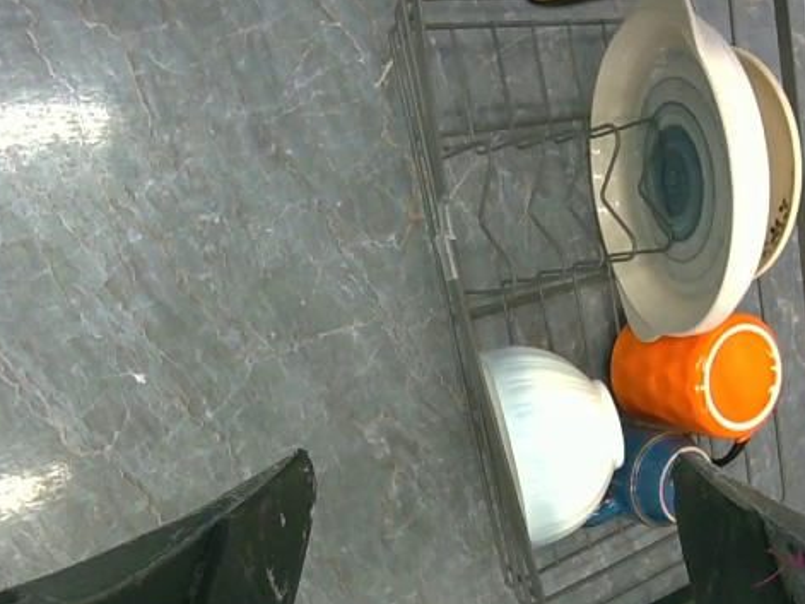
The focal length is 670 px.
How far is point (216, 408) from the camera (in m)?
0.38
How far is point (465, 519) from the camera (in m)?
0.47
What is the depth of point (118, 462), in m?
0.36
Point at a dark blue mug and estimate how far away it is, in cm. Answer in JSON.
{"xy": [650, 481], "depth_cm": 41.6}
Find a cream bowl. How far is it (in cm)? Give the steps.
Location: (781, 137)
Endpoints: (764, 64), (782, 248)
Size in the image = √((782 - 764)² + (248 - 64)²) = 185 px
Real size ≈ 10.4 cm
Depth = focal length × real size / size in the image = 670 × 10.4 / 185 = 37.7 cm
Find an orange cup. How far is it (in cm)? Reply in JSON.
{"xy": [710, 378], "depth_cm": 41.9}
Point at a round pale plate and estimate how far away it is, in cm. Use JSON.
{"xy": [684, 171], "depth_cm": 38.7}
